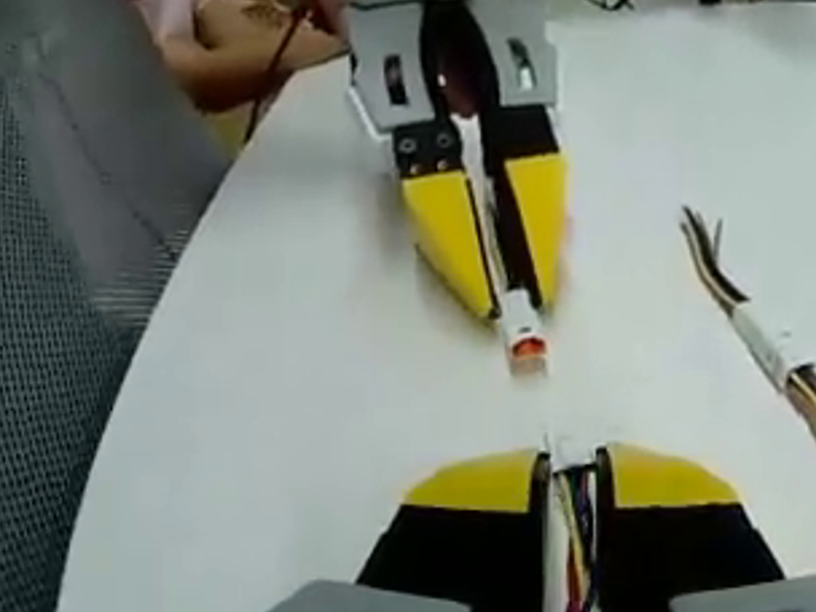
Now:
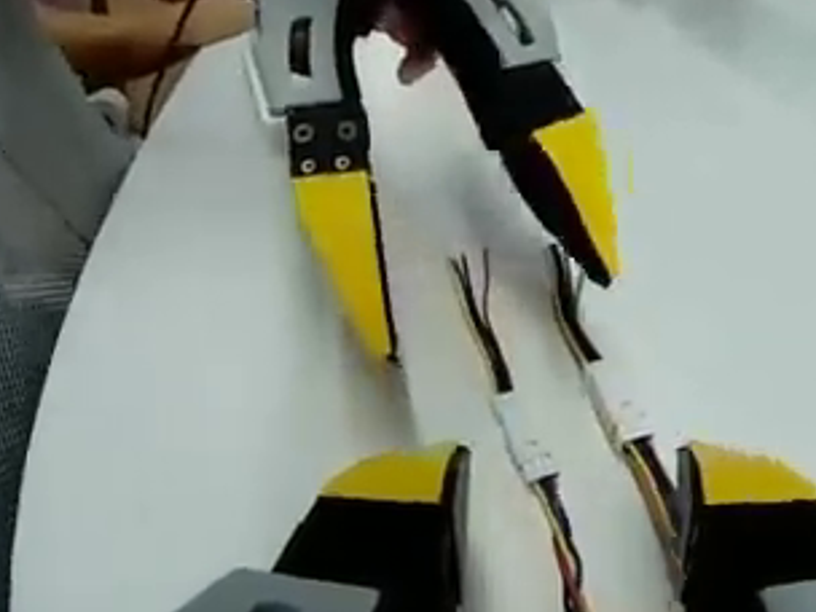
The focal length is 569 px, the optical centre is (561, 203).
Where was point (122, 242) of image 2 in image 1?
[227, 229]
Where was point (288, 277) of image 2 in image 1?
[413, 250]
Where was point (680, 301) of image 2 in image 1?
[814, 257]
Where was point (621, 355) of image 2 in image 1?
[766, 304]
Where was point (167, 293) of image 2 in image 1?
[280, 269]
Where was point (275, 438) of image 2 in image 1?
[405, 393]
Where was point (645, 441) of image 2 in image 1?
[805, 373]
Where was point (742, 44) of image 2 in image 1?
out of view
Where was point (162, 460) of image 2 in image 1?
[271, 420]
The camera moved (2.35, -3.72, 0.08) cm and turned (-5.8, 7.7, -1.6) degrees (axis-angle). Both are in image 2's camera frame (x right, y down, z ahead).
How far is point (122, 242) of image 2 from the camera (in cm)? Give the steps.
In image 1: (227, 229)
Lens distortion: too large to triangulate
Estimated depth ~ 22.9 cm
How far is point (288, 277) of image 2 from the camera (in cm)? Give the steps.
In image 1: (413, 250)
Lens distortion: too large to triangulate
Estimated depth ~ 22.0 cm
